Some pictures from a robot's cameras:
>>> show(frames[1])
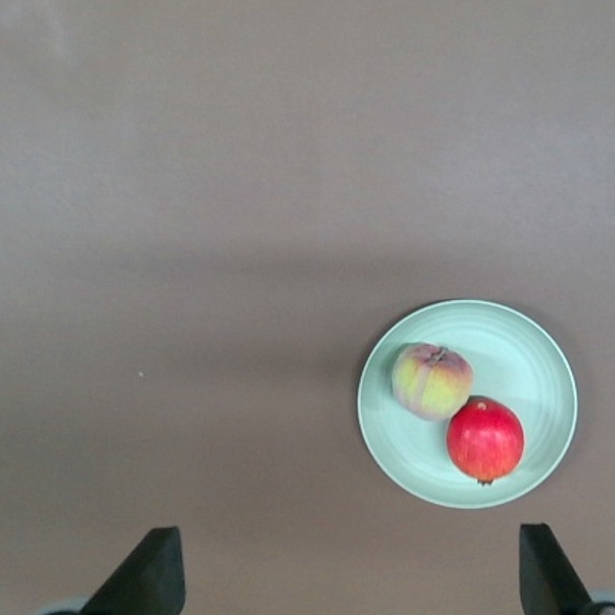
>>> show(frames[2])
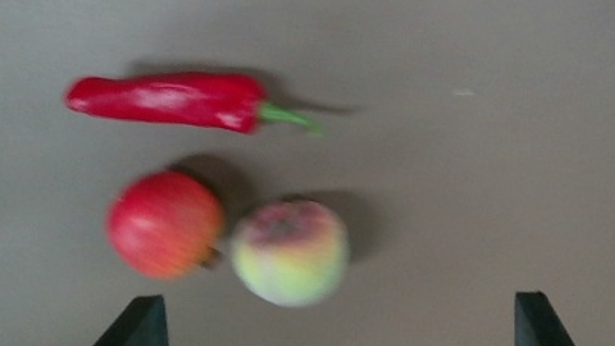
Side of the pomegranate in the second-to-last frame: right.
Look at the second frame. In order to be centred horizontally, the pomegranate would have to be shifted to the right.
